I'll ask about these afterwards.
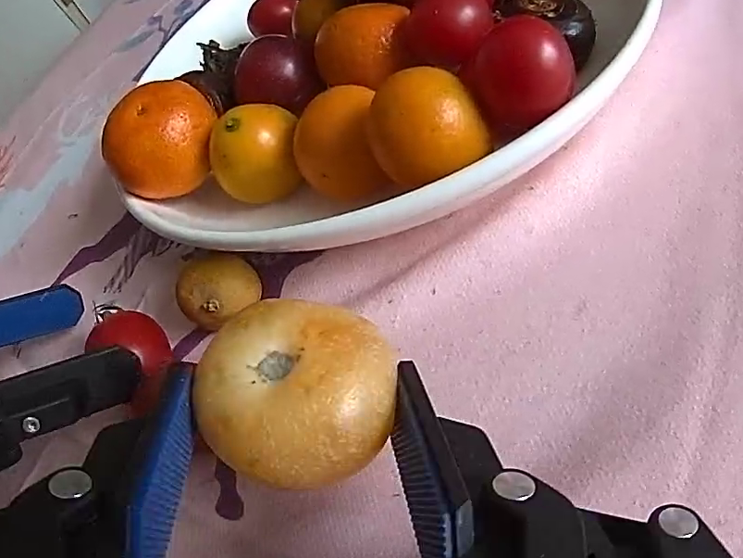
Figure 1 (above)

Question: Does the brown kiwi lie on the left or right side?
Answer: Left.

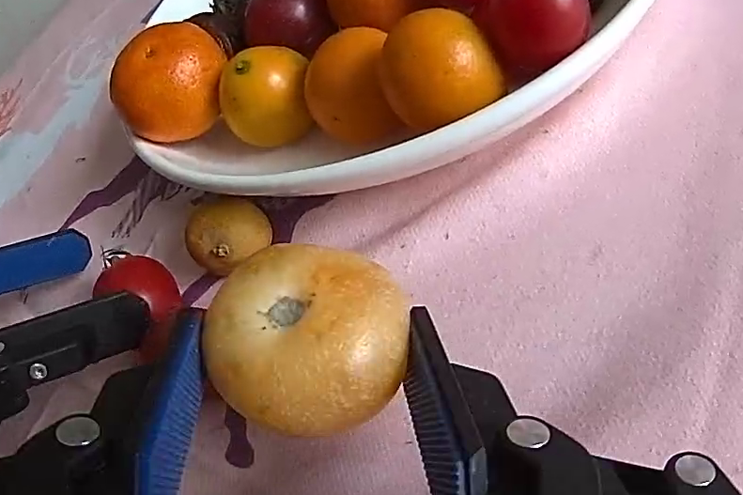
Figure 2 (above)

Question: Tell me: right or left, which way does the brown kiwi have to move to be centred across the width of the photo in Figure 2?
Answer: Right.

